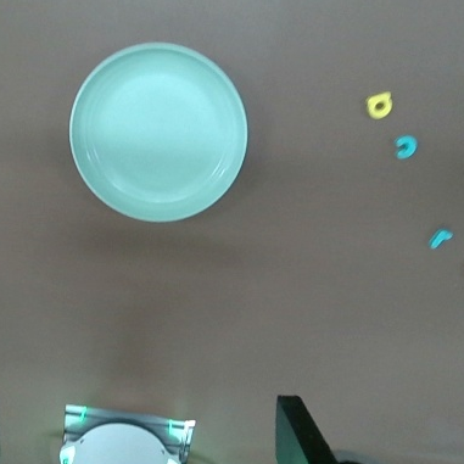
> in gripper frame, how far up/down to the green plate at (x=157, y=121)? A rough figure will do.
up 6 in
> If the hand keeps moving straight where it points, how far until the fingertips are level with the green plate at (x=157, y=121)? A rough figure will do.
15 in
